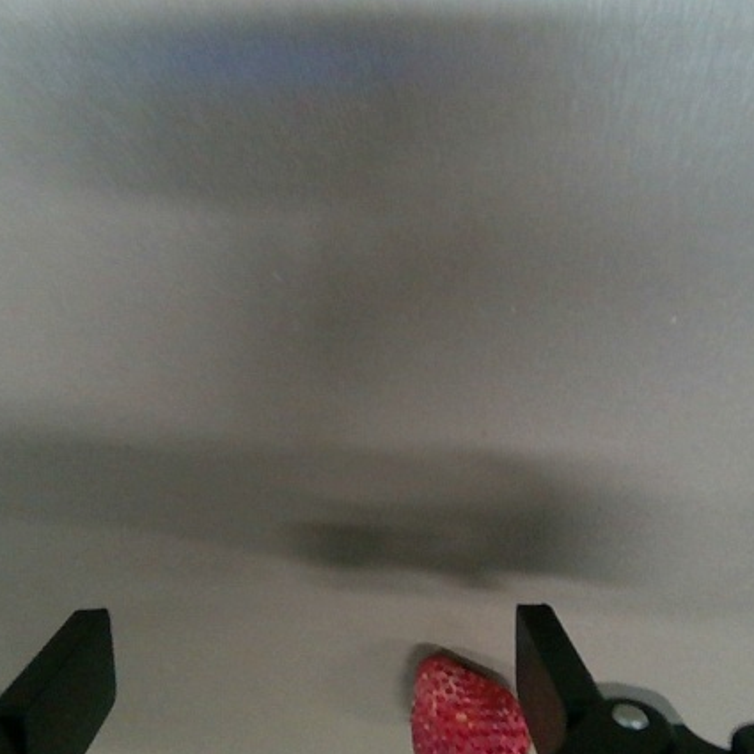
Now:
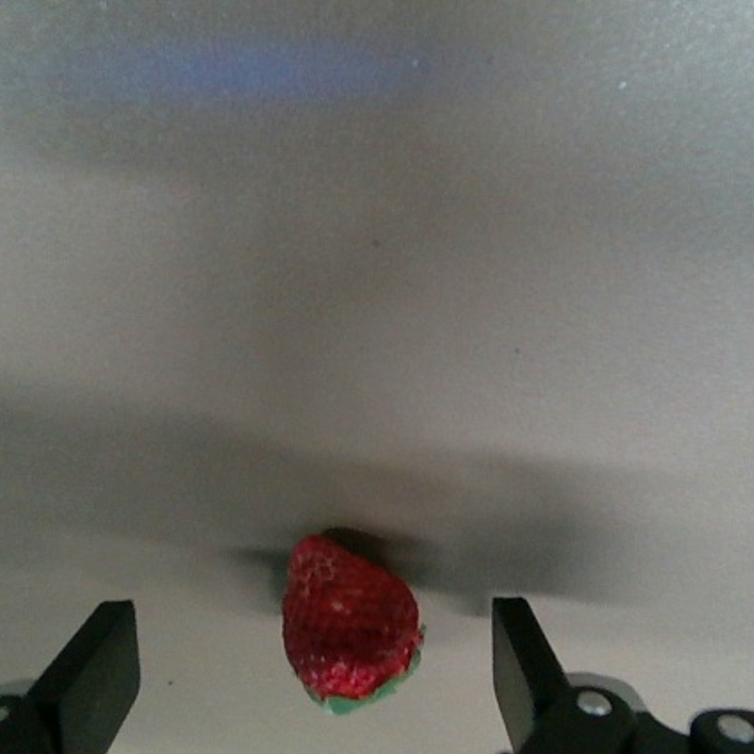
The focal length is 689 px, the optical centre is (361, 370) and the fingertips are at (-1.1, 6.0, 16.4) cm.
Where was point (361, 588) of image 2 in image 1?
[476, 697]
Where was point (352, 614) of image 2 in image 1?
[472, 722]
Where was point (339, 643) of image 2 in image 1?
[465, 749]
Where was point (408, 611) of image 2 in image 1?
[512, 710]
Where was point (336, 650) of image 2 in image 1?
out of view
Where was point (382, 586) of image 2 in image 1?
[491, 692]
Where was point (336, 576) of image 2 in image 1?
[457, 692]
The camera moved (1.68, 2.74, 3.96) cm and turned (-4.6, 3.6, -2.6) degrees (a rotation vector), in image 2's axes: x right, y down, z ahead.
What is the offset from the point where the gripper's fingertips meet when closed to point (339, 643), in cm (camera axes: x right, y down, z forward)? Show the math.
Same point in image 1: (465, 749)
Lens distortion: small
Corrected for the turn = (465, 749) rotated by (4.6, -3.6, 2.6) degrees = (403, 681)
Parallax in x = 403 - 339 = 64 px
Pixels from centre = 403 - 361 = 42 px
Depth = (focal length * move right - pixels from centre * move ahead) / parallax = (689 * 1.68 - 42 * 3.96) / 64 = (1157.52 - 166.32) / 64 = 991.2 / 64 = 15.5 cm
Right of the camera = (x - centre x) * depth / focal length = (339 - 361) * 15.5 / 689 = -0.5 cm
Down from the camera = (y - centre y) * depth / focal length = (643 - 370) * 15.5 / 689 = 6.1 cm
Offset = (right, down, depth) - fingertips = (-0.5, 6.1, 15.5) - (-1.1, 6.0, 16.4) = (0.6, 0.1, -0.9) cm
Would closing now pinch that exact spot? yes
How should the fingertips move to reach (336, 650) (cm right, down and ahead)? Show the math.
Same point in image 1: out of view, so can't triangulate
Depth by eye ≈ 14.6 cm
Right of the camera = (x - centre x) * depth / focal length = (336 - 361) * 14.6 / 689 = -0.5 cm
Down from the camera = (y - centre y) * depth / focal length = (650 - 370) * 14.6 / 689 = 5.9 cm
Offset = (right, down, depth) - fingertips = (-0.5, 5.9, 14.6) - (-1.1, 6.0, 16.4) = (0.6, -0.1, -1.8) cm
Would closing now pinch that exact spot? yes
